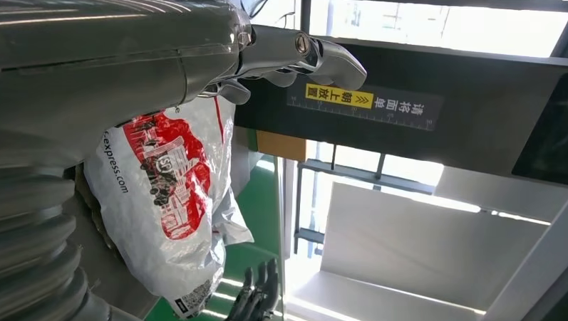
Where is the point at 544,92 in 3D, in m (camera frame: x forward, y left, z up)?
(0.278, -0.237, 0.062)

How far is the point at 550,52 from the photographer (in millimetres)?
1584

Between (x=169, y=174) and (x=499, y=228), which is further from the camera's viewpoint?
(x=499, y=228)

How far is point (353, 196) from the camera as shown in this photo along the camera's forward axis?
6.522 ft

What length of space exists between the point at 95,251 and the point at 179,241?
6.9 cm

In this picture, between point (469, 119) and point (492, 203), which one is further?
point (492, 203)

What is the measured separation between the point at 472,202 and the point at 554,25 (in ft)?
3.35

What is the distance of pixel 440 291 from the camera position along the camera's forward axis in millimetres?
2145

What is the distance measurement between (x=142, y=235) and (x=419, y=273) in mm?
2285

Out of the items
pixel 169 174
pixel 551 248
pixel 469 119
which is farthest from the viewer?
pixel 551 248

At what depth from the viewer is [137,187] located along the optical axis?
0.20m

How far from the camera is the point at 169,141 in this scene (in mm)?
203

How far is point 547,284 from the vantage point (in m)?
1.86

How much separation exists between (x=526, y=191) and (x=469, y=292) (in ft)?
2.69

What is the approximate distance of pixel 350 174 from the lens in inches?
77.21

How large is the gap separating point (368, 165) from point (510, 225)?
3.019 feet

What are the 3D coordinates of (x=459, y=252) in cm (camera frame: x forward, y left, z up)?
(200.3, -114.8, -60.2)

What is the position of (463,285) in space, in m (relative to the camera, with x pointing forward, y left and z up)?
(2.094, -1.232, -0.861)

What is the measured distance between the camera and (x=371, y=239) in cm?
208.3

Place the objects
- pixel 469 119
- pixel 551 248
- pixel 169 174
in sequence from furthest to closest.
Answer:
pixel 551 248, pixel 469 119, pixel 169 174

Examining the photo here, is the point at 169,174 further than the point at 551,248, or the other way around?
the point at 551,248

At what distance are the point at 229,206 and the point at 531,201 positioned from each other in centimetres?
209.5

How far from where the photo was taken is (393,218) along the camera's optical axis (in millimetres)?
1995
